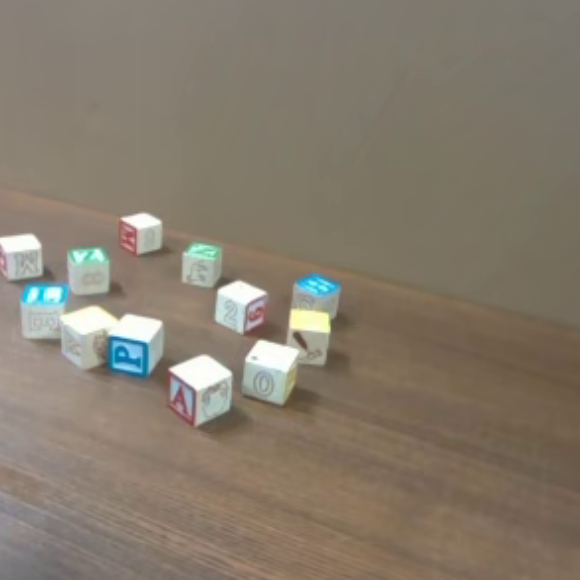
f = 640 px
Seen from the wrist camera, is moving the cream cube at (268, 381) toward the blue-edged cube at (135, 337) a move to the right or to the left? Left
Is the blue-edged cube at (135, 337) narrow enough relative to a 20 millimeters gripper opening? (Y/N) N
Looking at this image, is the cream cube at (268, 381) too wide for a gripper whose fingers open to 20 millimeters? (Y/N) Y
